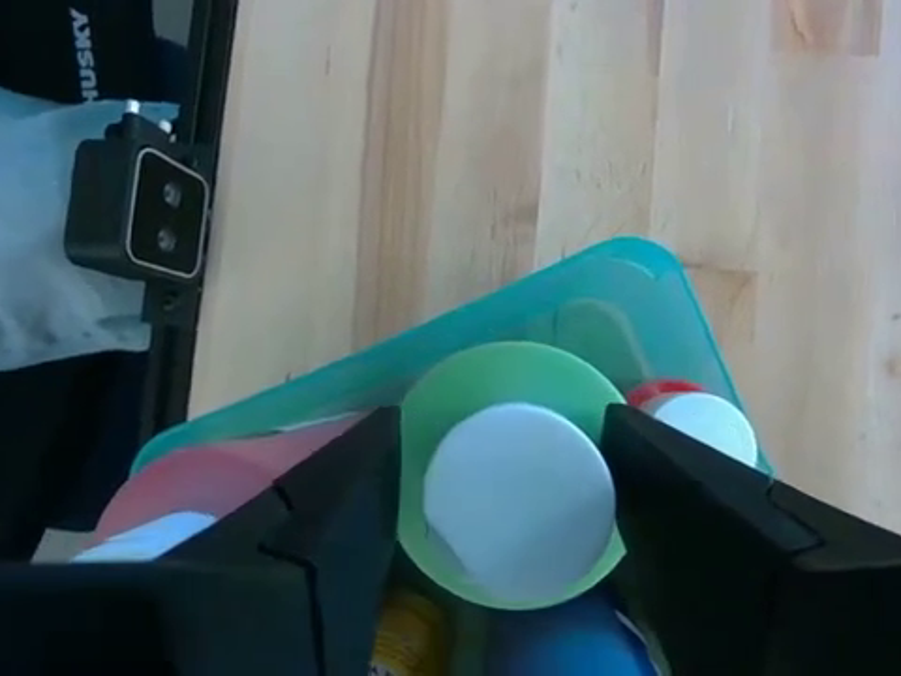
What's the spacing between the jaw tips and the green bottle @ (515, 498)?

Around 0.6 inches

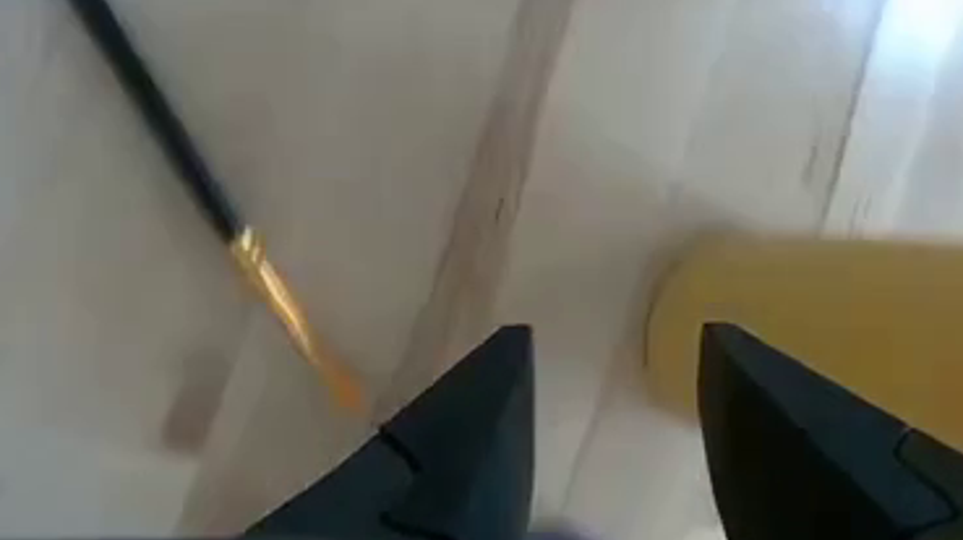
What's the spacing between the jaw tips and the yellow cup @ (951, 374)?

Around 2.4 inches

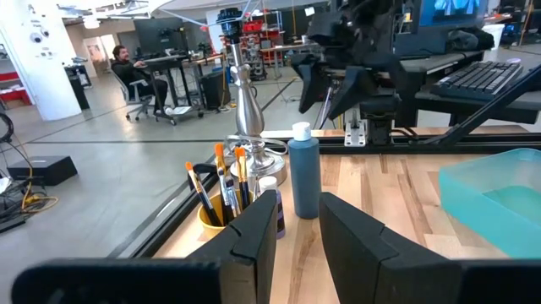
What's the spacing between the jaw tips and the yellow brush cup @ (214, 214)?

Around 10.5 inches

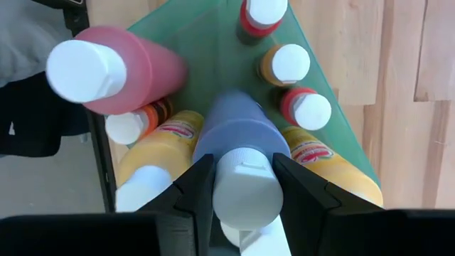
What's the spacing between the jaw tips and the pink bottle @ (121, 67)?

Around 3.2 inches

